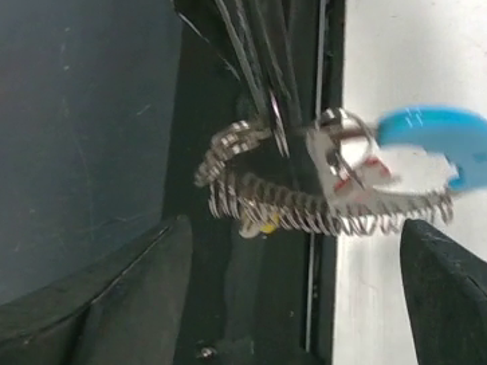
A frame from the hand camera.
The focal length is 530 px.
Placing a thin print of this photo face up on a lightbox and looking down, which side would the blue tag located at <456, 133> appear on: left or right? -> right
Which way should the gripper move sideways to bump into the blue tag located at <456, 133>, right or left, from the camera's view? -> right
